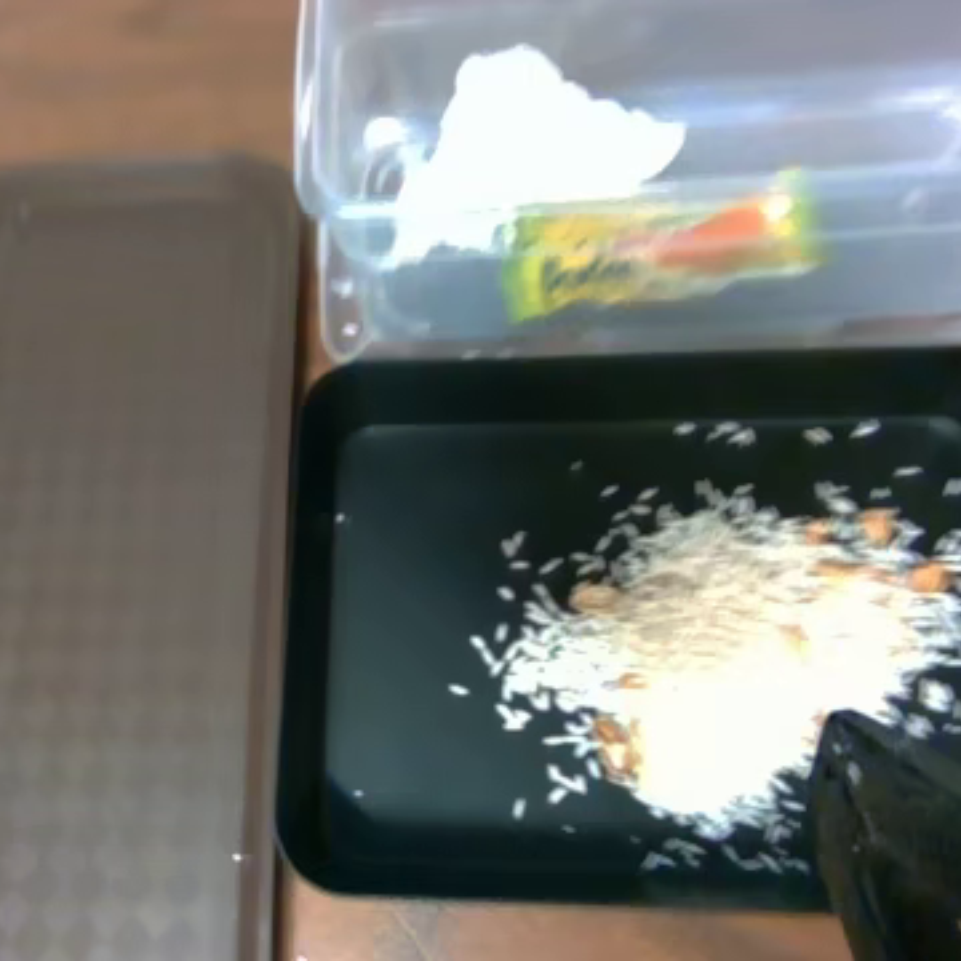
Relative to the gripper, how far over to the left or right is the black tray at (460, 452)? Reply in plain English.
It comes to 0.037 m to the right.
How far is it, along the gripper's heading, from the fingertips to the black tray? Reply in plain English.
About 0.257 m, forward only.
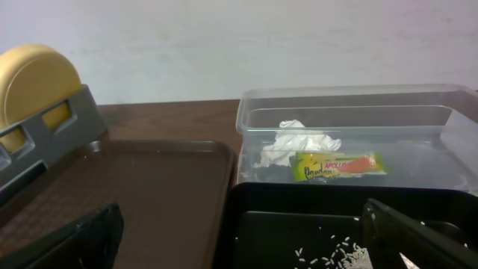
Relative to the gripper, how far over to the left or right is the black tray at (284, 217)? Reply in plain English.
It comes to 0.058 m to the right.
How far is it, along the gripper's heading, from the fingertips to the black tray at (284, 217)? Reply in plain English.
About 0.155 m, forward only.
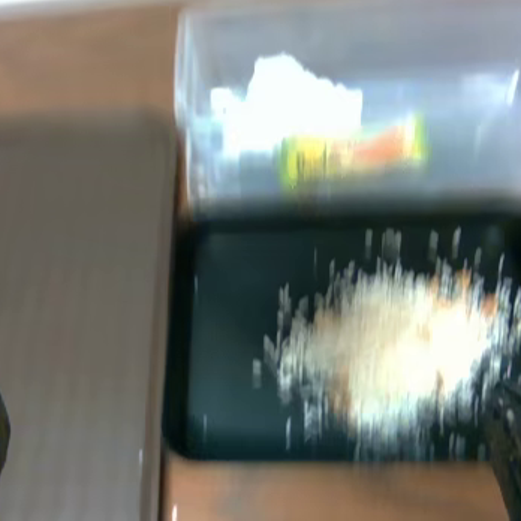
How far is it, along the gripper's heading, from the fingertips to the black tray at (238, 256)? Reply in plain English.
About 0.283 m, forward only.
